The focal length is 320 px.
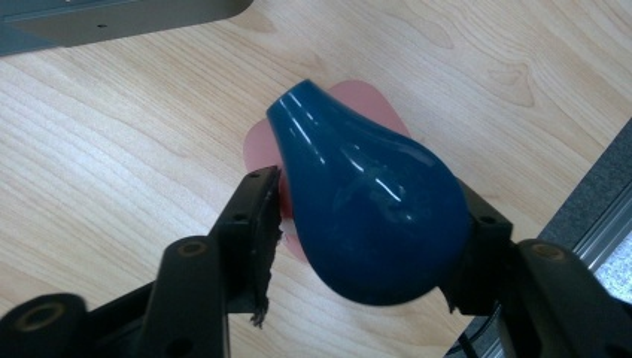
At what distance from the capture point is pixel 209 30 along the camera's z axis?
19.1cm

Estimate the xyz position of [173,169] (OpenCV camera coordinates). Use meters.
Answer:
(-0.088, -0.006, 0.201)

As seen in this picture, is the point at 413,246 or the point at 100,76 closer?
the point at 413,246

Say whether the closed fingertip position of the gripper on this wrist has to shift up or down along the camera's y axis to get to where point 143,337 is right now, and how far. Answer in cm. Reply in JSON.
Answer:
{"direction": "down", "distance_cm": 1.6}

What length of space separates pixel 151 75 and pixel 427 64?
0.555 ft

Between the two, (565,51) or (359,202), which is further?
(565,51)

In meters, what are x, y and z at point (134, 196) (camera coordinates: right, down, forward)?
(-0.113, 0.010, 0.202)

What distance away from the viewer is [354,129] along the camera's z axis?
83 mm

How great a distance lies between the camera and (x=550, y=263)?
2.55 inches

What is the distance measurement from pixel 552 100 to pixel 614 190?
1034mm

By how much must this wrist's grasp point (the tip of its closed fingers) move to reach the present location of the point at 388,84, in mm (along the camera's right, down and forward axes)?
(37, -68, 91)

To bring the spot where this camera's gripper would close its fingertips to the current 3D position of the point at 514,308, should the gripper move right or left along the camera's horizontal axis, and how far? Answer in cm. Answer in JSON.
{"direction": "right", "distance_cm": 3.3}

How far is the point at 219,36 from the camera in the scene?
0.192m

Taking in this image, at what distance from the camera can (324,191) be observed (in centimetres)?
8.2

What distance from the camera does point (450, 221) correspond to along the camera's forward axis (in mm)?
77

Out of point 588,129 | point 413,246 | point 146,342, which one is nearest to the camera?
point 146,342

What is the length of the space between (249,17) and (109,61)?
3.41 inches

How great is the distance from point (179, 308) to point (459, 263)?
0.064m

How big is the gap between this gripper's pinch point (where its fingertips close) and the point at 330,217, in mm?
32

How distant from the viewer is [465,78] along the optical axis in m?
0.207

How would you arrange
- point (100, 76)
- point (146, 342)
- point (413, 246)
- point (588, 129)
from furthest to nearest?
point (588, 129)
point (100, 76)
point (413, 246)
point (146, 342)

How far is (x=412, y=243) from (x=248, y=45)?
6.45 inches

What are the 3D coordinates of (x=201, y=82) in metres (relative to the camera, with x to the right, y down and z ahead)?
(-0.068, -0.058, 0.195)

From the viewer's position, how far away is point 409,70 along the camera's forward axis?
0.203m

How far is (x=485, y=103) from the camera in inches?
8.28

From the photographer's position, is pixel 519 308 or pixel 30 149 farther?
pixel 30 149

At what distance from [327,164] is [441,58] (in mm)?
162
